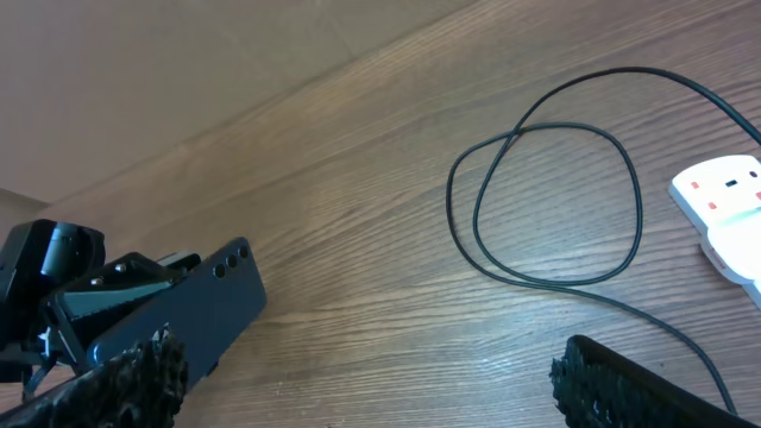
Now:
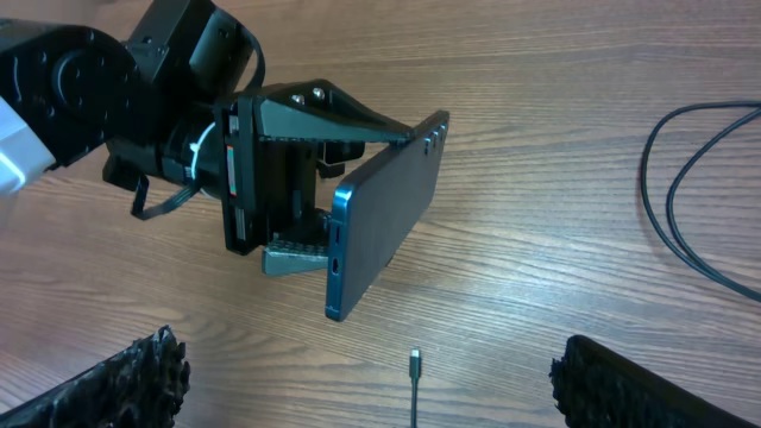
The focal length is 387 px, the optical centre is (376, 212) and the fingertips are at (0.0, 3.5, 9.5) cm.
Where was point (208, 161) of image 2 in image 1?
[54, 343]
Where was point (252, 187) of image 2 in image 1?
[84, 351]
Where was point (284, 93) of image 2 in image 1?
[87, 279]
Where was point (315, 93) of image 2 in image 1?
[117, 268]
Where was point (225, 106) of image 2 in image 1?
[44, 303]
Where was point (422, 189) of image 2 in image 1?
[239, 299]
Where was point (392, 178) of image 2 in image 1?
[165, 312]
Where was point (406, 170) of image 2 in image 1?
[191, 298]
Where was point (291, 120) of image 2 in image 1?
[88, 300]
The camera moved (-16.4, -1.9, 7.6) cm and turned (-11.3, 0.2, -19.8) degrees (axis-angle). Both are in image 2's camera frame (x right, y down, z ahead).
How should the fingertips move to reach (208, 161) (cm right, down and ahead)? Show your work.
Same point in image 1: (54, 343)
Lens distortion: small
Corrected for the turn = (54, 343) rotated by (11.3, -0.2, 19.8) degrees = (45, 151)
Shift in x = 45 - 208 = -163 px
Pixels from centre = 45 - 376 = -331 px
Depth = (focal length · move right - pixels from centre · move ahead) / shift = (387 · (-16.4) - (-331) · 7.6) / (-163) = (-6346.8 - (-2515.6)) / (-163) = -3831.2 / (-163) = 23.5 cm
Right of the camera = (x - centre x) · depth / focal length = (208 - 376) · 23.5 / 387 = -10.2 cm
Down from the camera = (y - centre y) · depth / focal length = (161 - 212) · 23.5 / 387 = -3.1 cm
Offset = (right, down, depth) - fingertips = (-10.2, -3.1, 23.5) - (0.0, 3.5, 9.5) = (-10.2, -6.6, 14.0) cm
If I closed now, would that point be between the fingertips? no
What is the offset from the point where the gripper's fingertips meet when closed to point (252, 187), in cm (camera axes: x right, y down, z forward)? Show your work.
Same point in image 1: (84, 351)
Lens distortion: small
Corrected for the turn = (84, 351) rotated by (11.3, -0.2, 19.8) degrees = (73, 168)
Shift in x = 73 - 252 = -179 px
Pixels from centre = 73 - 376 = -303 px
Depth = (focal length · move right - pixels from centre · move ahead) / shift = (387 · (-16.4) - (-303) · 7.6) / (-179) = (-6346.8 - (-2302.8)) / (-179) = -4044 / (-179) = 22.6 cm
Right of the camera = (x - centre x) · depth / focal length = (252 - 376) · 22.6 / 387 = -7.2 cm
Down from the camera = (y - centre y) · depth / focal length = (187 - 212) · 22.6 / 387 = -1.5 cm
Offset = (right, down, depth) - fingertips = (-7.2, -1.5, 22.6) - (0.0, 3.5, 9.5) = (-7.2, -5.0, 13.1) cm
If I closed now, would that point be between the fingertips? no
